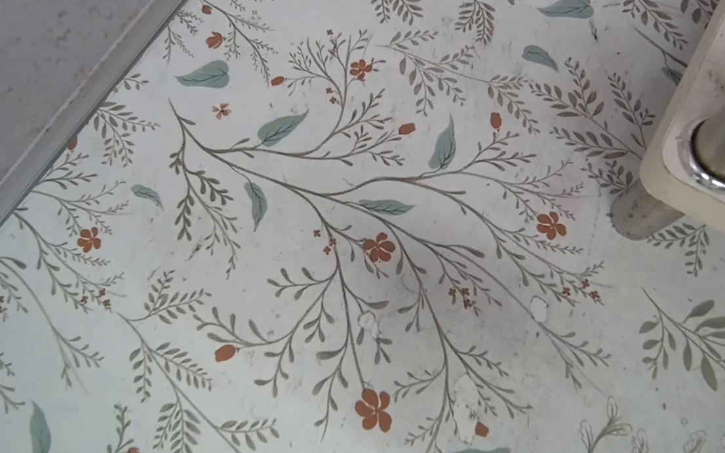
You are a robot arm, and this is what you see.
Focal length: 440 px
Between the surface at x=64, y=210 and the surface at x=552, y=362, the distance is 271mm.
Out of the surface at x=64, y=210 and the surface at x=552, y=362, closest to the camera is the surface at x=552, y=362.
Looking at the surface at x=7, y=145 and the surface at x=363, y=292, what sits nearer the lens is the surface at x=363, y=292.
